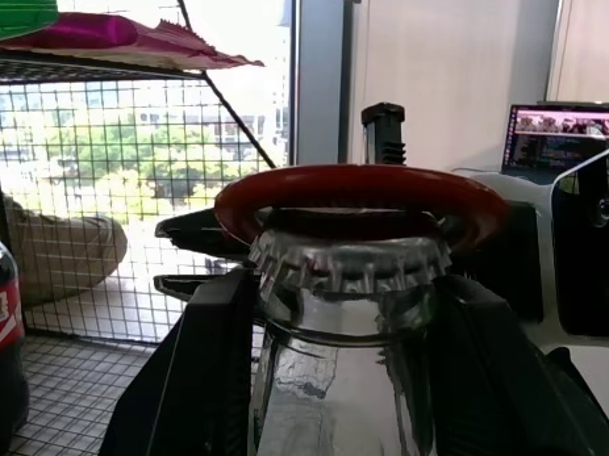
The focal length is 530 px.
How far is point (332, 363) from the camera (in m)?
0.086
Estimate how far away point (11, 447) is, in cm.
29.1
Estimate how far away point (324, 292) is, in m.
0.081
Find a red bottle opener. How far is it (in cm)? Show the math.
Pixel: (361, 199)
Opposite edges: (215, 201), (509, 209)
Apparent size = sqrt((509 - 215)^2 + (209 - 201)^2) = 294 px
True size ≈ 4.6 cm
Distance from the camera = focal length * true size / apparent size = 530 * 4.6 / 294 = 8.3 cm
